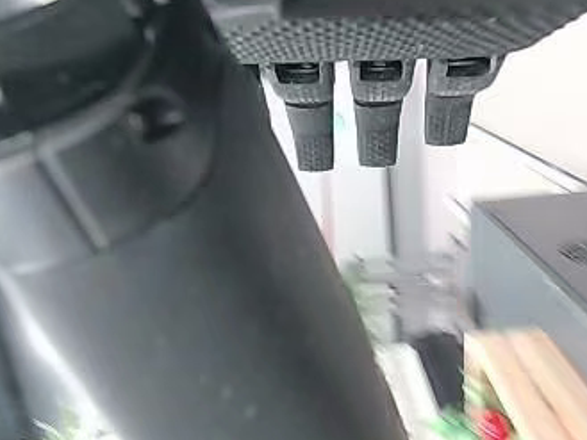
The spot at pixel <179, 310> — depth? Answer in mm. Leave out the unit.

62

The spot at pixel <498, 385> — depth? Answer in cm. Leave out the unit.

86.4

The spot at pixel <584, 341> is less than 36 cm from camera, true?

No.

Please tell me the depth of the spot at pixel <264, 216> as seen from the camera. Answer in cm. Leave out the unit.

6.7

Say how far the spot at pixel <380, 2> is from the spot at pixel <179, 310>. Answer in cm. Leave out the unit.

4.2

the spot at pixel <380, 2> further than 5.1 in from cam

No.

